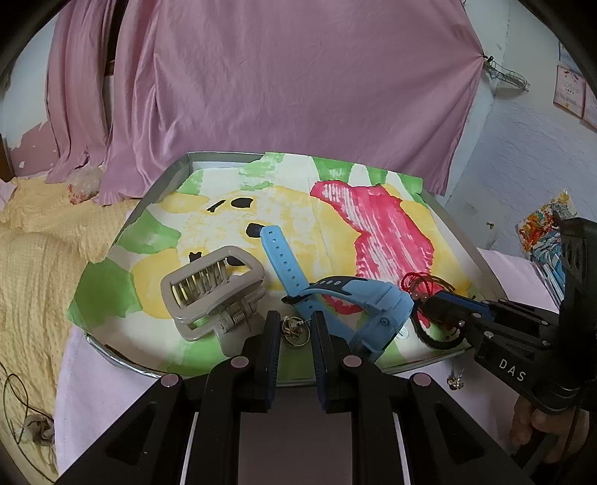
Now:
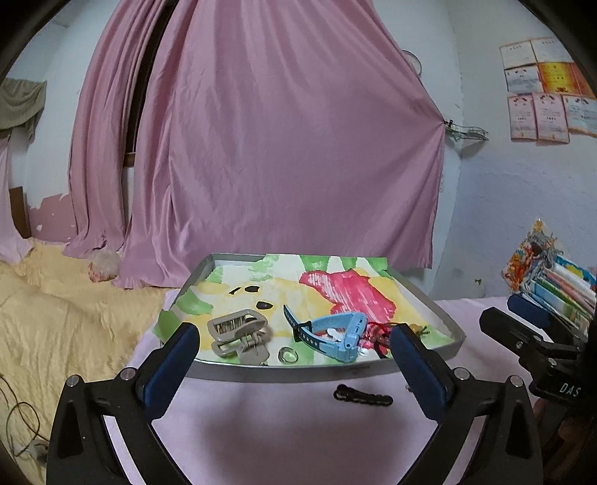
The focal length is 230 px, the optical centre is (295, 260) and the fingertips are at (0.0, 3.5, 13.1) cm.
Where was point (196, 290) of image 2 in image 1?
[159, 209]
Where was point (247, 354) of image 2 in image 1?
[232, 335]
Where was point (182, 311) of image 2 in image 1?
[130, 252]
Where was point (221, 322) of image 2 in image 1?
[184, 277]
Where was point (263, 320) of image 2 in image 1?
[257, 277]
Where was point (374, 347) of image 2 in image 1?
[410, 316]
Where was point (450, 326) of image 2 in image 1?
[495, 291]
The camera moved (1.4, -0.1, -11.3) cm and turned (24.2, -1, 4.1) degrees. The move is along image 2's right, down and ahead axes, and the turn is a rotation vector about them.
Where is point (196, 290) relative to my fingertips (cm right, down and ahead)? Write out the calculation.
In image 1: (159, 209)
Lens distortion: too large to triangulate
Depth ~ 30.2 cm
Right of the camera ~ -13.9 cm
Down from the camera ~ 4.3 cm
Offset = (right, down, depth) - fingertips = (-13.9, 4.3, 30.2) - (0.0, 3.5, 13.1) = (-13.9, 0.8, 17.1) cm
Would closing now pinch that exact spot? no
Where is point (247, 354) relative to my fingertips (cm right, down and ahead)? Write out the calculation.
In image 1: (232, 335)
Lens distortion: small
With the camera's turn undone = (232, 335) rotated by (-24.2, 1, -4.1) degrees = (230, 474)
Parallax in y = 474 - 354 = 120 px
Pixels from centre = 474 - 260 = 214 px
Depth = (focal length * move down - pixels from centre * move ahead) / parallax = (230 * (-0.1) - 214 * (-11.3)) / 120 = (-23 - (-2418.2)) / 120 = 2395.2 / 120 = 20.0 cm
Right of the camera ~ -4.5 cm
Down from the camera ~ 8.8 cm
Offset = (right, down, depth) - fingertips = (-4.5, 8.8, 20.0) - (0.0, 3.5, 13.1) = (-4.5, 5.3, 6.9) cm
Would closing now pinch that exact spot? no
